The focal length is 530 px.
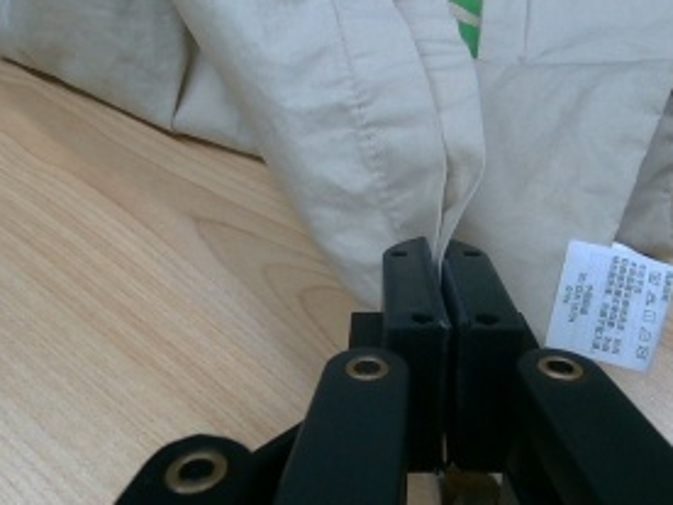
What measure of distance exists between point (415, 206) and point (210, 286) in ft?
0.239

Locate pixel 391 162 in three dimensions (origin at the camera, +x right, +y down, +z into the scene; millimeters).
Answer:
(13, -21, 124)

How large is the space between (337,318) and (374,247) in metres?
0.037

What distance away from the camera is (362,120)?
127mm

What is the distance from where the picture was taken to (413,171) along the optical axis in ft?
0.405

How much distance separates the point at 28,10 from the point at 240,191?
0.352 ft

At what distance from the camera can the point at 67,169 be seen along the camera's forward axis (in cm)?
19.6

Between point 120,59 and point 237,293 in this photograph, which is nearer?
point 237,293

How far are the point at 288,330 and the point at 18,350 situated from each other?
0.252 ft

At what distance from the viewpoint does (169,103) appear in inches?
7.67

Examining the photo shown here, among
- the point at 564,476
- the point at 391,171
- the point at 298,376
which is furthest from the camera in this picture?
the point at 298,376

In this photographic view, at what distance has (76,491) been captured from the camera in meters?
0.134

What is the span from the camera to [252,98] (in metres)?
0.142

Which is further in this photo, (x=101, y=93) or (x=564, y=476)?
(x=101, y=93)

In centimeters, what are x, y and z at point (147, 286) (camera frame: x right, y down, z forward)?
(-5.7, 1.0, 16.6)

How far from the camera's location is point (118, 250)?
17.4 cm

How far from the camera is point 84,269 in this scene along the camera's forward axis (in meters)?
0.171

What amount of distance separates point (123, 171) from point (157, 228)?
30 millimetres

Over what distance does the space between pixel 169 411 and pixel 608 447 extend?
117 mm

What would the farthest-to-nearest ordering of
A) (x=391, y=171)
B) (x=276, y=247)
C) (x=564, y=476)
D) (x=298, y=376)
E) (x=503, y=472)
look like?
(x=276, y=247) > (x=298, y=376) > (x=391, y=171) > (x=503, y=472) > (x=564, y=476)

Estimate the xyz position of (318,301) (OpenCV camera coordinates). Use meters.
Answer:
(-0.005, 0.015, 0.159)

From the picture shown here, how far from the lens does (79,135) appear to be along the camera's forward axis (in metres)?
0.205

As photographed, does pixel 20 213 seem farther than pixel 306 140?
Yes
